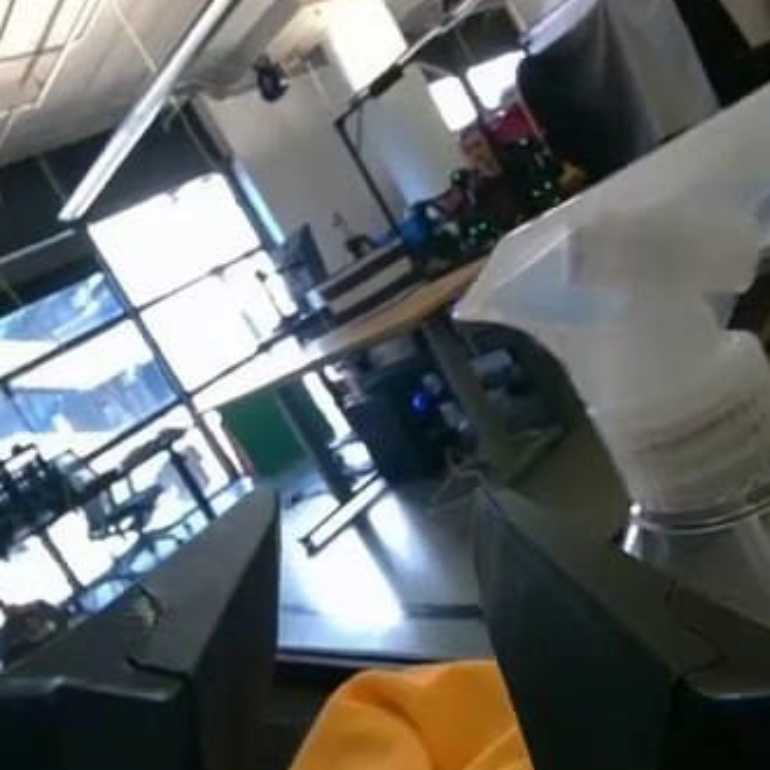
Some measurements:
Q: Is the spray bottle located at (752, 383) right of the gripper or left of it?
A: right
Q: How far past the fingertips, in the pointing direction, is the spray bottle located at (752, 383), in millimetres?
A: 32
